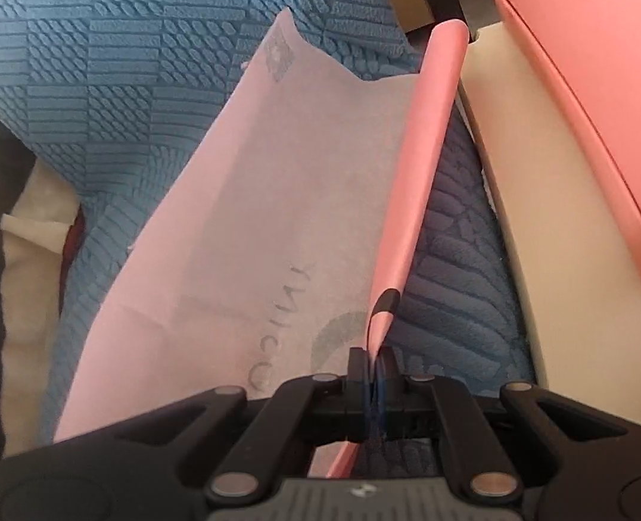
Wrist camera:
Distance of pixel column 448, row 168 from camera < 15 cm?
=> no
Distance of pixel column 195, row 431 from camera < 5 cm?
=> no
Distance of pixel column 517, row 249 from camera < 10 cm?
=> no
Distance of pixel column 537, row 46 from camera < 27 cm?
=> yes
